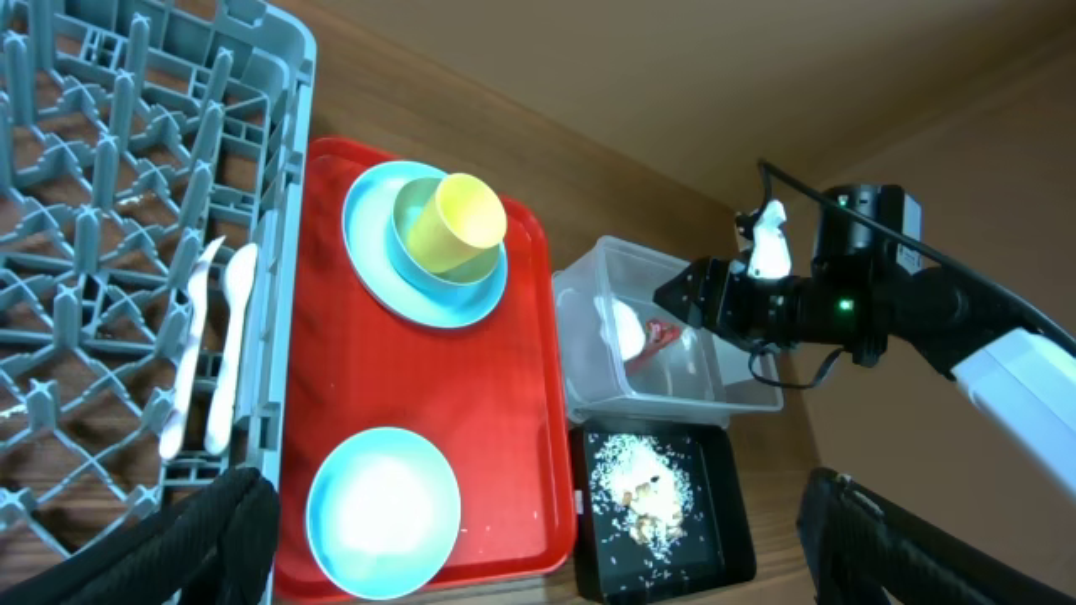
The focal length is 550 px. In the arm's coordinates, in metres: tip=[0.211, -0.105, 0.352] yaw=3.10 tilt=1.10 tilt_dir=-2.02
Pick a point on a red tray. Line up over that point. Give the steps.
Red tray: pixel (476, 395)
Where the gripper would land: (190, 566)
Gap right in the picture ≈ 0.206 m
Gap up in the picture ≈ 0.160 m
Picture right, in the arm's axes = (cos(yaw), sin(yaw)) = (cos(3.10), sin(3.10)) = (-0.999, 0.042)
Picture up, in the arm's axes = (-sin(yaw), cos(yaw)) = (-0.042, -0.999)
Move = gap right · picture right + gap up · picture up = 0.206 · (-0.999, 0.042) + 0.160 · (-0.042, -0.999) = (-0.213, -0.151) m
New position = tip + move = (0.211, -0.105) + (-0.213, -0.151) = (-0.002, -0.256) m
Distance to move = √((-0.213)² + (-0.151)²) = 0.261 m
Lined up before moving (within 0.02 m)? 0.261 ≥ 0.02, so no
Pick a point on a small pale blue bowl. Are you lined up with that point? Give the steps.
Small pale blue bowl: pixel (382, 503)
Where the gripper would land: (190, 566)
Gap right in the picture ≈ 0.118 m
Gap up in the picture ≈ 0.049 m
Picture right, in the arm's axes = (cos(yaw), sin(yaw)) = (cos(3.10), sin(3.10)) = (-0.999, 0.042)
Picture up, in the arm's axes = (-sin(yaw), cos(yaw)) = (-0.042, -0.999)
Move = gap right · picture right + gap up · picture up = 0.118 · (-0.999, 0.042) + 0.049 · (-0.042, -0.999) = (-0.120, -0.044) m
New position = tip + move = (0.211, -0.105) + (-0.120, -0.044) = (0.091, -0.149) m
Distance to move = √((-0.120)² + (-0.044)²) = 0.128 m
Lined up (within 0.02 m)? 0.128 ≥ 0.02, so no
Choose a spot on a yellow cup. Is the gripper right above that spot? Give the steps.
Yellow cup: pixel (461, 226)
Where the gripper would land: (190, 566)
Gap right in the picture ≈ 0.124 m
Gap up in the picture ≈ 0.272 m
Picture right, in the arm's axes = (cos(yaw), sin(yaw)) = (cos(3.10), sin(3.10)) = (-0.999, 0.042)
Picture up, in the arm's axes = (-sin(yaw), cos(yaw)) = (-0.042, -0.999)
Move = gap right · picture right + gap up · picture up = 0.124 · (-0.999, 0.042) + 0.272 · (-0.042, -0.999) = (-0.135, -0.267) m
New position = tip + move = (0.211, -0.105) + (-0.135, -0.267) = (0.076, -0.372) m
Distance to move = √((-0.135)² + (-0.267)²) = 0.299 m
Lined up (within 0.02 m)? 0.299 ≥ 0.02, so no
